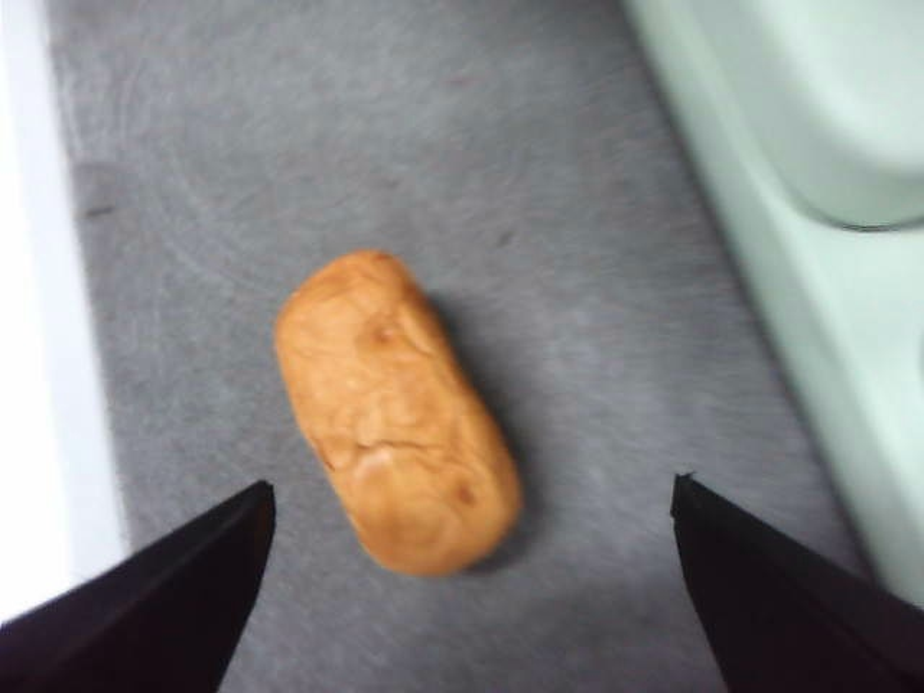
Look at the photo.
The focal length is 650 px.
[request] Can u tell how long the cracked orange-brown potato is
A rough figure will do.
[reply] 91 millimetres
[request] Verify: width of the cracked orange-brown potato > 90 millimetres? True or false?
[reply] False
